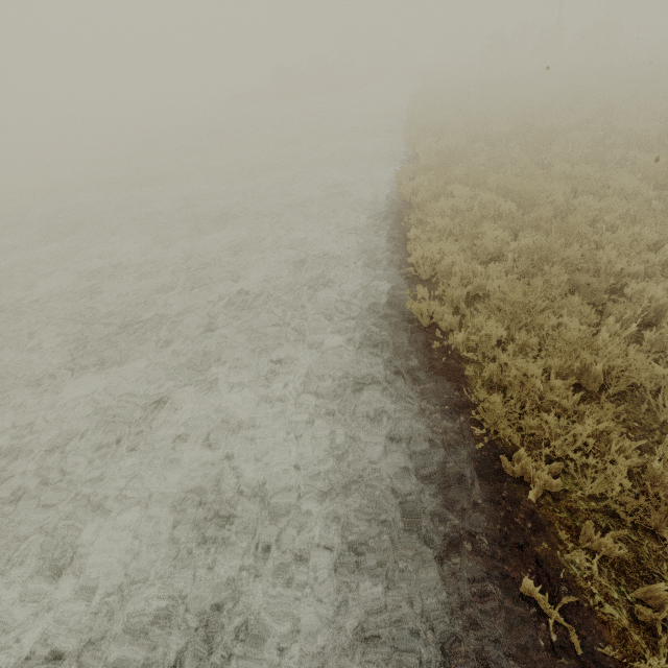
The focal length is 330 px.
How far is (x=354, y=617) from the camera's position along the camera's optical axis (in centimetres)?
268

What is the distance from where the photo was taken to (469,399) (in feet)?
13.0

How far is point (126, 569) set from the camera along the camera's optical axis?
318 cm

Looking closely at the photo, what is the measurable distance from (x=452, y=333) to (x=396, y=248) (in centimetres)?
290

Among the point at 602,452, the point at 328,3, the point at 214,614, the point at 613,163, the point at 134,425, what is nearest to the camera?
the point at 214,614

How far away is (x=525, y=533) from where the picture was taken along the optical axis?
285cm

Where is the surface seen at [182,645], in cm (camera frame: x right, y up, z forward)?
(-124, -253, 272)

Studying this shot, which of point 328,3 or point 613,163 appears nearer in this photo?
point 613,163

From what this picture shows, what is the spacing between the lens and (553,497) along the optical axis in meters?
3.03

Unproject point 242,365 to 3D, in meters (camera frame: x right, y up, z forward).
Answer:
(-1.38, -0.48, 5.04)

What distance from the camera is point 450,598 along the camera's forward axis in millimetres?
2645

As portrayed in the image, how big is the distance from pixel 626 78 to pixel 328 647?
26.8m

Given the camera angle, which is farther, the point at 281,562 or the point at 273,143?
the point at 273,143

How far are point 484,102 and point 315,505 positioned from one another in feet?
67.3

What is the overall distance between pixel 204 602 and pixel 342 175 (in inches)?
478

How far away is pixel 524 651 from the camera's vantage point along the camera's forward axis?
7.71ft

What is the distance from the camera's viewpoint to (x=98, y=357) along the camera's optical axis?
560 cm

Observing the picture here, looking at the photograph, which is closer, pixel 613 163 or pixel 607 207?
pixel 607 207

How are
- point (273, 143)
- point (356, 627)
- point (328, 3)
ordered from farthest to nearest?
1. point (328, 3)
2. point (273, 143)
3. point (356, 627)

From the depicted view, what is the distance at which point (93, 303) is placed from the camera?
275 inches

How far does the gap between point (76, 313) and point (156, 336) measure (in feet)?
7.55

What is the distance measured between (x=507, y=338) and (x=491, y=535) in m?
2.46

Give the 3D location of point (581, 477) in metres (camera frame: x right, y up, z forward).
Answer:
(2.32, -1.35, 3.13)
